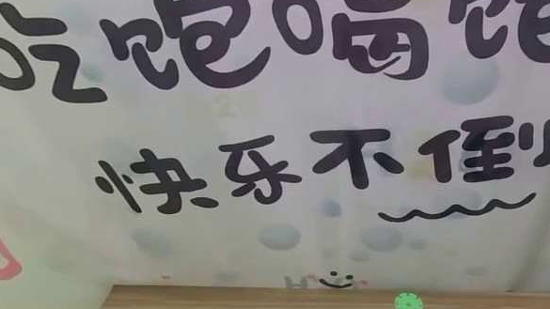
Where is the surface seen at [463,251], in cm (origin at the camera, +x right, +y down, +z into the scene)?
(27.3, 15.6, 61.1)

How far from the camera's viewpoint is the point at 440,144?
49.3cm

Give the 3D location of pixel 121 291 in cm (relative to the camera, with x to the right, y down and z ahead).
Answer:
(-25.3, 25.4, 78.3)

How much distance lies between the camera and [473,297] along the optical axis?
2.199 ft

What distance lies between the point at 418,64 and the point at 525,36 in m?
0.10

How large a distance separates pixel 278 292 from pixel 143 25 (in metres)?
0.49

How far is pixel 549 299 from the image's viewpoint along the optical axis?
0.63 metres

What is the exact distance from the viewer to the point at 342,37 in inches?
17.60

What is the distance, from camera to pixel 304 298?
0.72 meters

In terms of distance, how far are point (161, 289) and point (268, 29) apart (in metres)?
0.54

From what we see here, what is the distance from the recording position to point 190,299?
747 millimetres

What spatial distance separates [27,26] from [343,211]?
1.319 ft

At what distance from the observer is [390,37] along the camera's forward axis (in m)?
0.43

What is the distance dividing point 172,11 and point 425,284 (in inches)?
21.83

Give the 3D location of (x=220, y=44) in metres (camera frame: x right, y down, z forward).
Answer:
(-0.051, -0.116, 0.461)

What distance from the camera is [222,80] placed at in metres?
0.49

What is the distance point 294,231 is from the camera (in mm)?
638
